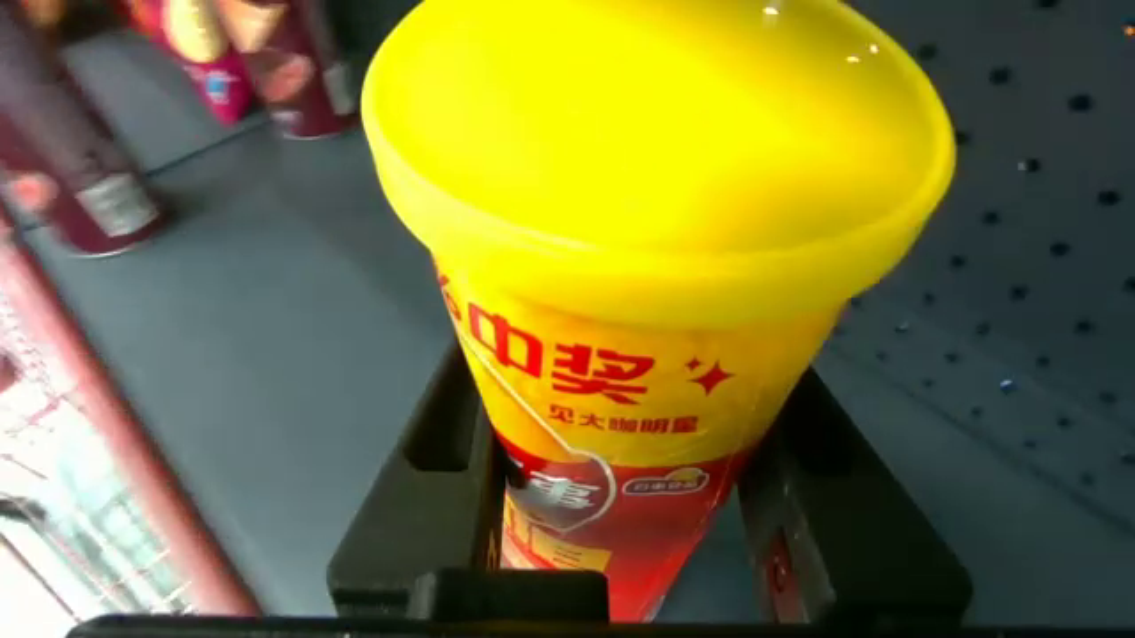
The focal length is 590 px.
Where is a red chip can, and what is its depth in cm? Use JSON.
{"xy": [261, 38], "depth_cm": 38.3}
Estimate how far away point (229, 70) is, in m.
0.455
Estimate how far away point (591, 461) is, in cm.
7.8
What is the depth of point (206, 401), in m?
0.307
